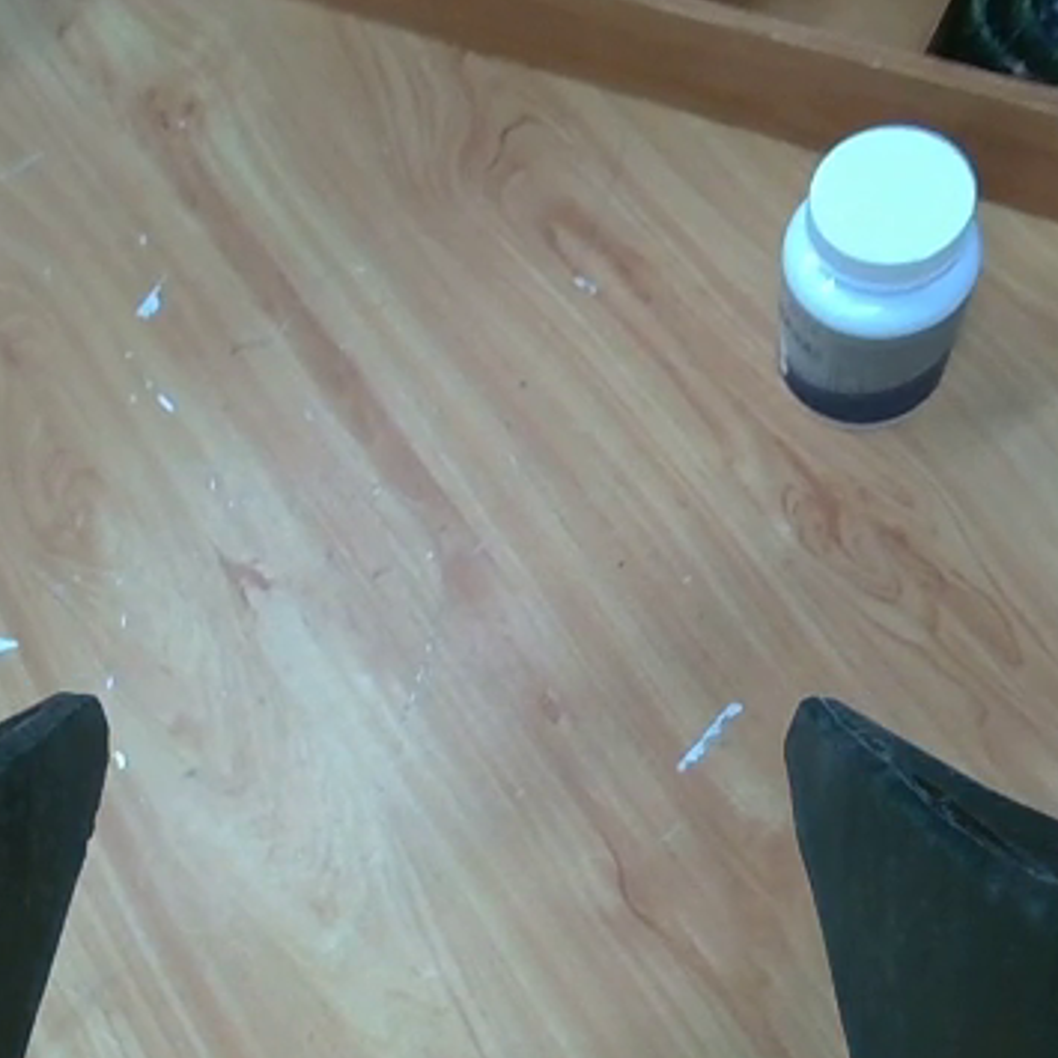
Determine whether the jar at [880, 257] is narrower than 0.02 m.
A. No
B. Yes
A
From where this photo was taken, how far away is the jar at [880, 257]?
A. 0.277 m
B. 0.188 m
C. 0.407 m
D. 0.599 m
A
